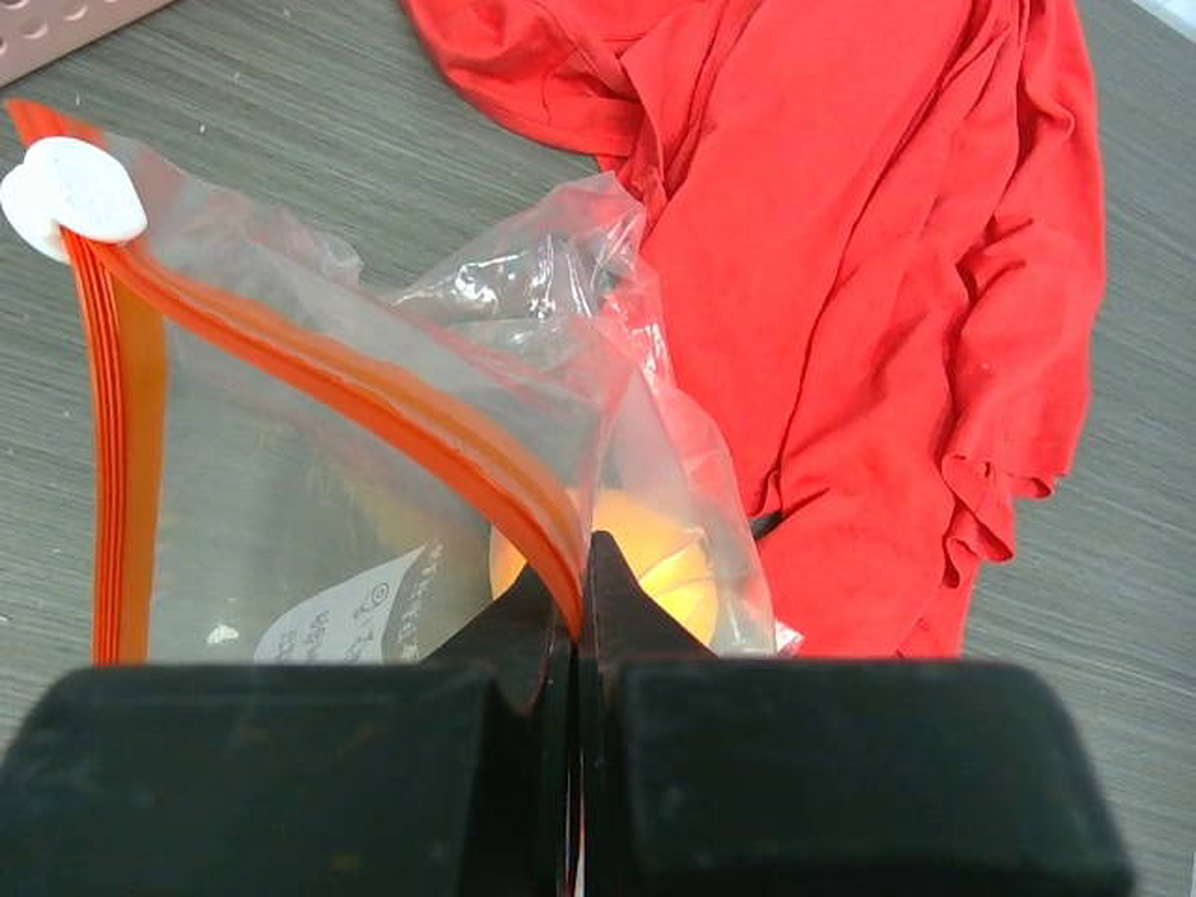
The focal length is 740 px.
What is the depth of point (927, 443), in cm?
33.9
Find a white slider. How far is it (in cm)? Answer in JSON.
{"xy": [68, 185], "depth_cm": 10.0}
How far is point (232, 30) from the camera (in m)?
0.295
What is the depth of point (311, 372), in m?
0.099
